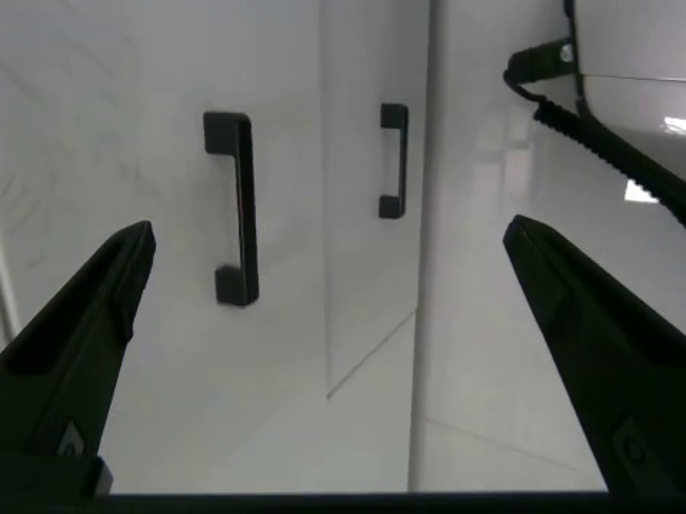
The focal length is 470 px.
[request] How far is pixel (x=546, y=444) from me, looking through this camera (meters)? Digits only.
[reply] 0.61
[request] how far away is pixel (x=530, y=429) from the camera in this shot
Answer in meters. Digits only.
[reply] 0.62
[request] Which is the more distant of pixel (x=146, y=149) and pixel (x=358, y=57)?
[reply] pixel (x=358, y=57)
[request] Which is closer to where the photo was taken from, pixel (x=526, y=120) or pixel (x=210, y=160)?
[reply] pixel (x=210, y=160)
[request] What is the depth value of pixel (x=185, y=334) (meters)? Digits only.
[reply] 0.23
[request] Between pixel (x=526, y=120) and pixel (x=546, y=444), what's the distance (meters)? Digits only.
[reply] 0.40
